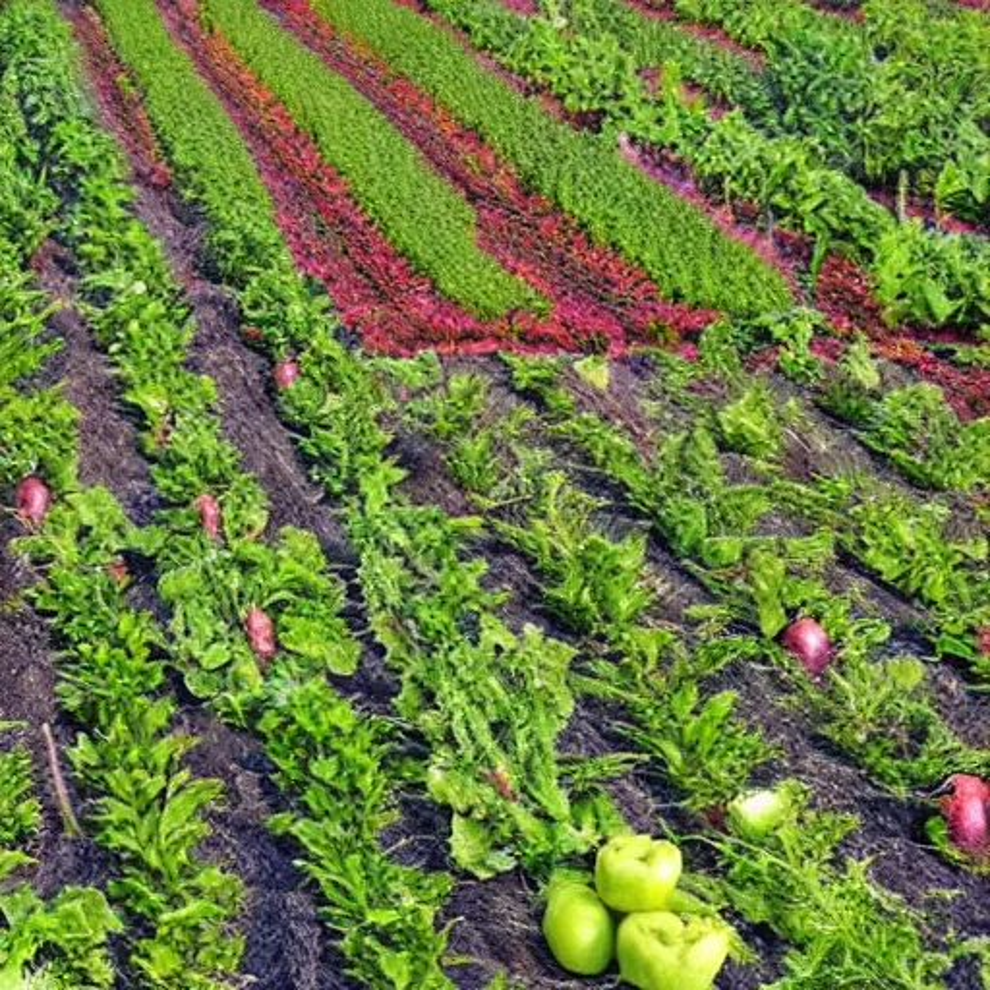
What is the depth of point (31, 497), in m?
7.51
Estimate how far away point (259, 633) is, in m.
6.62
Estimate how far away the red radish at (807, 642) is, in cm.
680.5
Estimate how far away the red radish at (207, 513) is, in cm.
744.9
